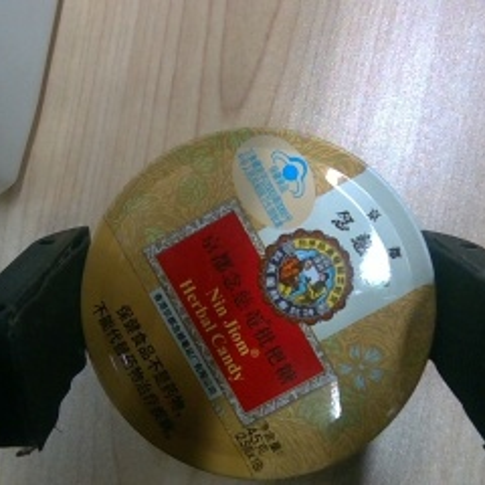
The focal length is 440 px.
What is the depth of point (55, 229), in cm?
11.5
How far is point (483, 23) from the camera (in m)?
0.11
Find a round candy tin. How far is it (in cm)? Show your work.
Pixel: (259, 308)
Opposite edges: (83, 304), (433, 304)
Size in pixels = 433 - 83 = 350 px
Actual size: about 6.6 cm
Distance = focal length * actual size / size in pixels = 440 * 6.6 / 350 = 8.3 cm
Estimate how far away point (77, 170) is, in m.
0.11
